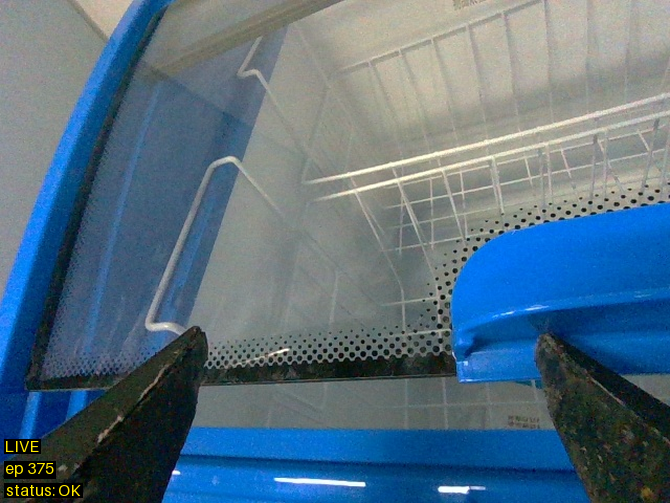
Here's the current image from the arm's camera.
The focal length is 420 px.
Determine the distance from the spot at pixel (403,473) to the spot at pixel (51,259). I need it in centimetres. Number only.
22.1
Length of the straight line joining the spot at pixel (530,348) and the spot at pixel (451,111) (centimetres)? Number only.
46.8
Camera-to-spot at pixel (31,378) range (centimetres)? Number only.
21.1
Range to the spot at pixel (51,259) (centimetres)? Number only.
23.8
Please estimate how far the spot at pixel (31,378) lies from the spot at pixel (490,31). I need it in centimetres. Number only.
51.4
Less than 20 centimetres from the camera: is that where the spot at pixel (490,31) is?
No
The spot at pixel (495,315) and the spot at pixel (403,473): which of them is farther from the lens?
spot at pixel (403,473)
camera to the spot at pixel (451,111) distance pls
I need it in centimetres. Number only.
51.4
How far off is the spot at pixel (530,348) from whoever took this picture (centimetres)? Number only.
10.4
